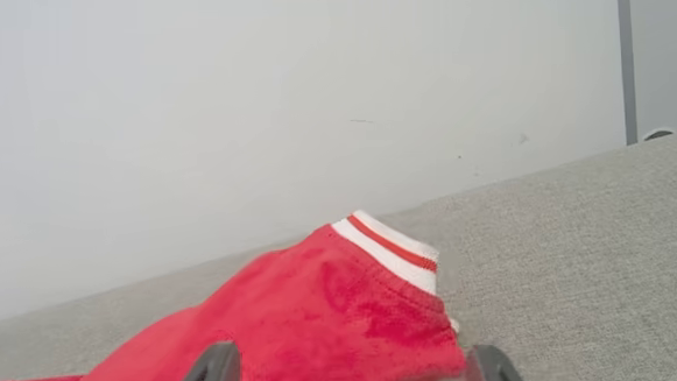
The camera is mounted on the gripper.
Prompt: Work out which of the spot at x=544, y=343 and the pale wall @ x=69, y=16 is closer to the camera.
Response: The spot at x=544, y=343.

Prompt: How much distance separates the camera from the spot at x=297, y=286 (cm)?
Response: 25.6 centimeters.

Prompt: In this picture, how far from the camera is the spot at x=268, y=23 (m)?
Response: 0.559 meters.

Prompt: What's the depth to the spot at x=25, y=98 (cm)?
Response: 59.0 centimeters.

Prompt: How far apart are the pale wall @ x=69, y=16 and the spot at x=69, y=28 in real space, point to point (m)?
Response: 0.011 meters.

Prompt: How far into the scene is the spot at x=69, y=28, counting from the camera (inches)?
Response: 22.2 inches.

